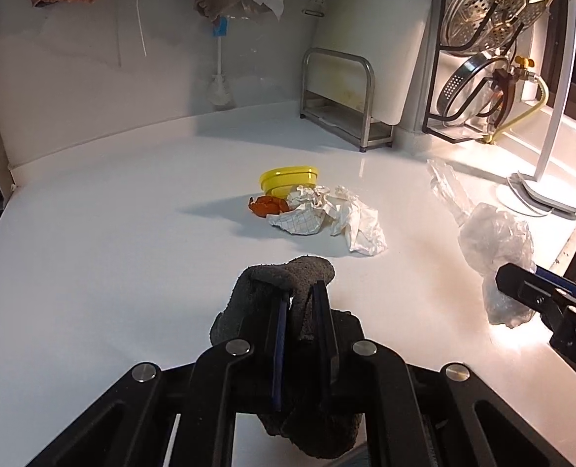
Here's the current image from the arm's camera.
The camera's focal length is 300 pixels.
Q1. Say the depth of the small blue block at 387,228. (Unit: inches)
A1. No small blue block in this image

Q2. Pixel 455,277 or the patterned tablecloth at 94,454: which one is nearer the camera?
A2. No patterned tablecloth in view

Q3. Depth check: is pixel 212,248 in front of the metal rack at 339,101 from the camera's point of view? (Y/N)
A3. Y

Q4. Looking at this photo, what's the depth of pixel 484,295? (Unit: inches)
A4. 6.6

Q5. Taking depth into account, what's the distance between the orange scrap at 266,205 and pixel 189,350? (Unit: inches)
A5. 7.4

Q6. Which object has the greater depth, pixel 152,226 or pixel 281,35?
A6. pixel 281,35

